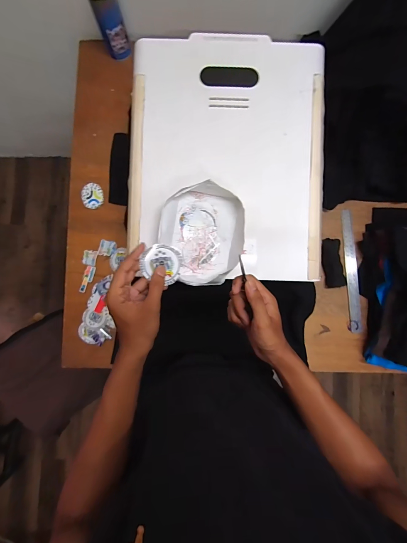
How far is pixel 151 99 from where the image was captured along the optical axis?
55.8cm

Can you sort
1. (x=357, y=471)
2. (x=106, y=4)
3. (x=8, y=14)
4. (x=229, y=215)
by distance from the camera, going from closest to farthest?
(x=357, y=471) → (x=229, y=215) → (x=106, y=4) → (x=8, y=14)

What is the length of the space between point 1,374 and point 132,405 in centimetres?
80.2

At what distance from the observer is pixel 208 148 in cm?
55.8

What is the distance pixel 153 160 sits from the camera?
55.4 centimetres

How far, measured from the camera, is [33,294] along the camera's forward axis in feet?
4.882

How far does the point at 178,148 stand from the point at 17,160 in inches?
59.02

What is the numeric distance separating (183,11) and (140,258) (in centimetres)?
98.6

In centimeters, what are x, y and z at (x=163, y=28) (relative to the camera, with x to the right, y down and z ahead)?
(-13.6, -83.3, 91.9)

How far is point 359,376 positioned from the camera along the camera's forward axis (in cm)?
144.4

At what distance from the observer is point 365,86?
0.549 m

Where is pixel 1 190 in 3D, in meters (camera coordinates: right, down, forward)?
(-1.180, -0.473, 1.559)

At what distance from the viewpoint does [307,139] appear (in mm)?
555

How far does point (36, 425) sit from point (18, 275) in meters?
0.900

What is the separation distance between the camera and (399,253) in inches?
24.09

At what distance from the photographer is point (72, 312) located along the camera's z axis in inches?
27.44

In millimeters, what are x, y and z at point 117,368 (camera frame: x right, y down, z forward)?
(-120, 135, 373)

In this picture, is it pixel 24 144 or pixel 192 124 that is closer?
pixel 192 124

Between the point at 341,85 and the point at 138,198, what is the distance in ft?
1.684

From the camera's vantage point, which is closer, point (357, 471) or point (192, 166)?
point (357, 471)

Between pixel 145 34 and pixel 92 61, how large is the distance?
302 mm

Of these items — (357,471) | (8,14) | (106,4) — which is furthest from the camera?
(8,14)

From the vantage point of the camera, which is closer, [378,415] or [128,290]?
[128,290]
